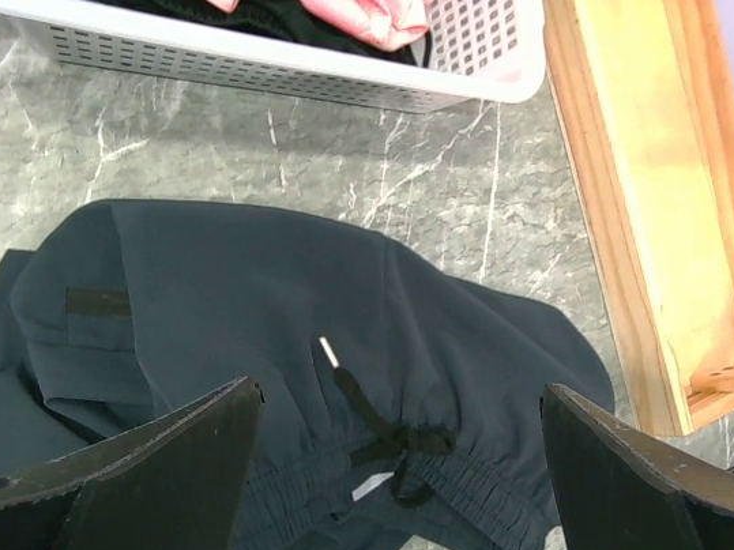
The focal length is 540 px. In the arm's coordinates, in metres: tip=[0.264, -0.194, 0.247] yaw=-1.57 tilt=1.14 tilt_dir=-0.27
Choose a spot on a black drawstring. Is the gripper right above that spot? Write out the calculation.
Black drawstring: at (398, 441)
Spot straight below the gripper: (233, 411)
Error right in the image ~ 0.094 m
Error up in the image ~ -0.017 m
Image right, in the arm's axes = (cos(yaw), sin(yaw)) = (cos(-1.57), sin(-1.57)) = (0.001, -1.000)
Image up, in the arm's axes = (-sin(yaw), cos(yaw)) = (1.000, 0.001)
Move = error right * image right + error up * image up = 0.094 * (0.001, -1.000) + (-0.017) * (1.000, 0.001) = (-0.017, -0.094) m
New position = tip + move = (0.264, -0.194) + (-0.017, -0.094) = (0.247, -0.288) m
Length of the move = sqrt((-0.017)**2 + (-0.094)**2) = 0.096 m
Lined up (within 0.02 m)? 0.096 >= 0.02, so no
